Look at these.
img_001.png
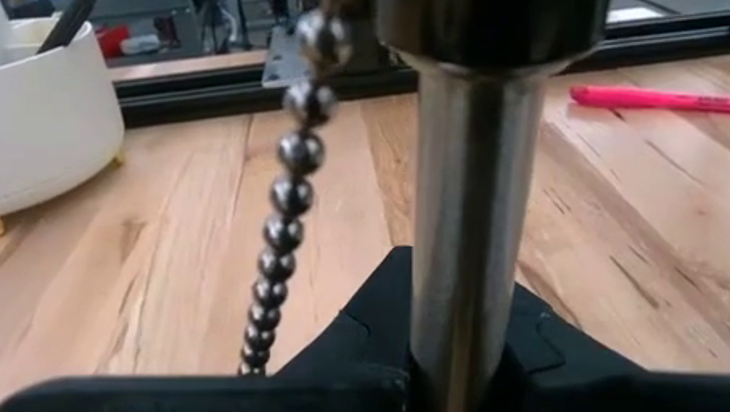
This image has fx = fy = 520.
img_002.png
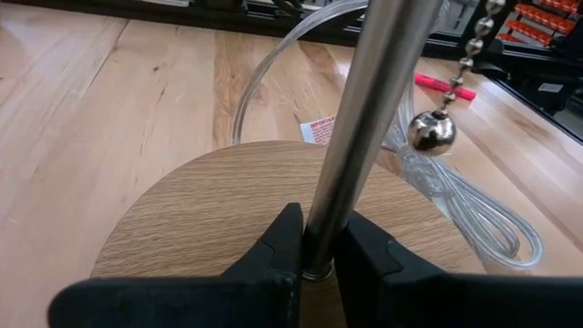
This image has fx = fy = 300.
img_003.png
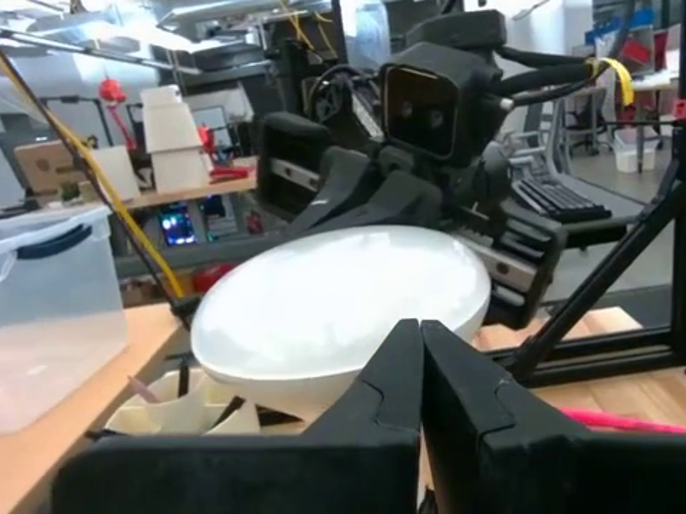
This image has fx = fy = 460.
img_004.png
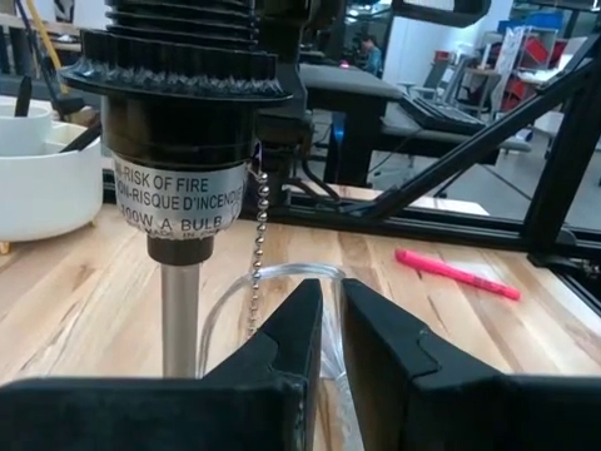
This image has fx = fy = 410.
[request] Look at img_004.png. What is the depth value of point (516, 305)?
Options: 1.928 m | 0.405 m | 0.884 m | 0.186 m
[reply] 0.405 m
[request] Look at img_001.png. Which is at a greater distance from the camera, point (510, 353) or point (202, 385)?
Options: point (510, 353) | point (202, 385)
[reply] point (510, 353)
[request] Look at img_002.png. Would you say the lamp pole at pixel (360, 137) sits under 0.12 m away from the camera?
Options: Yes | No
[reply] Yes
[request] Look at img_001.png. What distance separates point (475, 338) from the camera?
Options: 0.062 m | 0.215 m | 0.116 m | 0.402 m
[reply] 0.062 m
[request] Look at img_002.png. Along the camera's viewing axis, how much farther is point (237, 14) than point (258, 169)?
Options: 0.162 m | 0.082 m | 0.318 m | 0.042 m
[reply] 0.318 m
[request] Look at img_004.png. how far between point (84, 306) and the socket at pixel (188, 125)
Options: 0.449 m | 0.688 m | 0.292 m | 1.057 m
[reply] 0.292 m
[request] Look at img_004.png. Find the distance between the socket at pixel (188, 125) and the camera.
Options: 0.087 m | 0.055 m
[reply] 0.087 m
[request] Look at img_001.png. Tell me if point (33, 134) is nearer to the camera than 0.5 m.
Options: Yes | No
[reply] Yes
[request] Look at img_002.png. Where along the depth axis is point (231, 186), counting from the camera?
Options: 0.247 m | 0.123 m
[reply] 0.123 m
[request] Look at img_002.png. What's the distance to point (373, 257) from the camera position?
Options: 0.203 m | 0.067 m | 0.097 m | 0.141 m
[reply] 0.067 m
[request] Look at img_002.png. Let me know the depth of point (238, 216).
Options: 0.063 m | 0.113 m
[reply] 0.113 m
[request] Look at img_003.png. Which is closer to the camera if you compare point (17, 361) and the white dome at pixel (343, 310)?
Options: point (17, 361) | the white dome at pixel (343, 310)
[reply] the white dome at pixel (343, 310)
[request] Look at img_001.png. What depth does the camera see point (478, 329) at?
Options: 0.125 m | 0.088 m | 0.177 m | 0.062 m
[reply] 0.062 m
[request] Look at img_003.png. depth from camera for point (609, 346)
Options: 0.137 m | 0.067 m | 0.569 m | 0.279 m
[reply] 0.569 m
